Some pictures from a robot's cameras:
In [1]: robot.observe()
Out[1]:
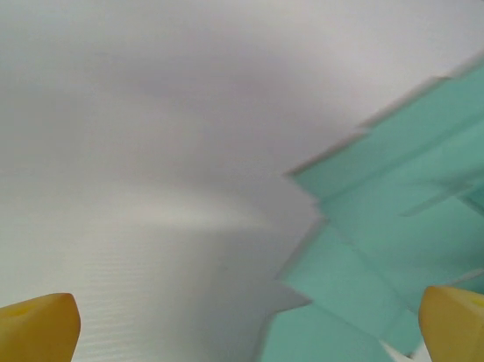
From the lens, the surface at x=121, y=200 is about 22 cm away.
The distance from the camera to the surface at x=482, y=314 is 7 cm.
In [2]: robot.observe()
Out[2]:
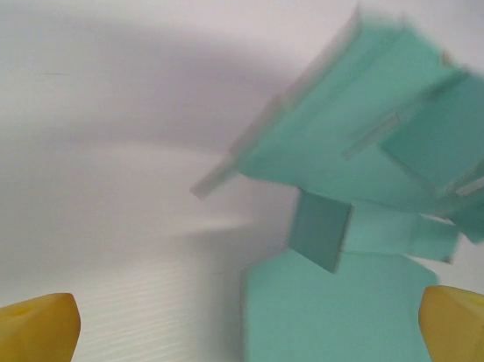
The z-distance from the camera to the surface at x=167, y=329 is 21 cm.
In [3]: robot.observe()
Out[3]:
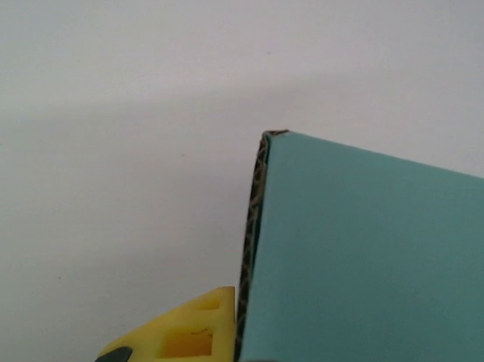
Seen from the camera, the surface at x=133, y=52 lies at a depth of 22 cm.
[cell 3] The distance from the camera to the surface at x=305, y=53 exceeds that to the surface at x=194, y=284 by 9 cm.
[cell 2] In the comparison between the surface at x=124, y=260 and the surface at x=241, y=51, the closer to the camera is the surface at x=124, y=260.
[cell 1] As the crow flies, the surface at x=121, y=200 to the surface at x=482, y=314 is 20 cm.
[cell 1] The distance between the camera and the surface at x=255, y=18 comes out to 33 cm.
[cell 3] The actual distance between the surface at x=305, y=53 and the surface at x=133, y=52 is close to 12 cm.
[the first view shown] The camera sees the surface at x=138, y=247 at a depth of 22 cm.
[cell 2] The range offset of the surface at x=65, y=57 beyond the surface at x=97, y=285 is 4 cm.
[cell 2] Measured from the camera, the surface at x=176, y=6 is 30 cm away.
